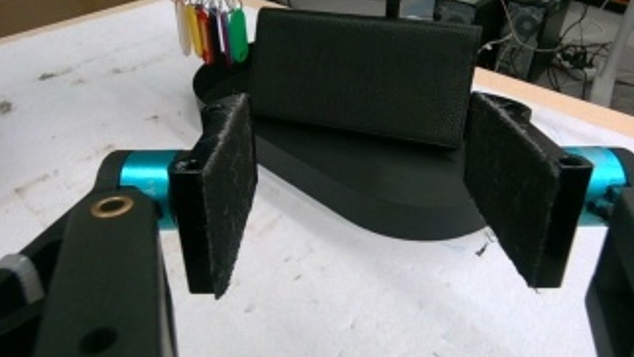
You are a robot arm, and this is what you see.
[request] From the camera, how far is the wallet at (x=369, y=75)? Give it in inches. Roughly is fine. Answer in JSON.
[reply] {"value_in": 14}
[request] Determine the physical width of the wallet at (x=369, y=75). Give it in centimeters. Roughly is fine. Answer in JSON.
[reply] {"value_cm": 9}
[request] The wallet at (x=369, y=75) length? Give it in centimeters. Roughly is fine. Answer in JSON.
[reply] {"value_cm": 18}
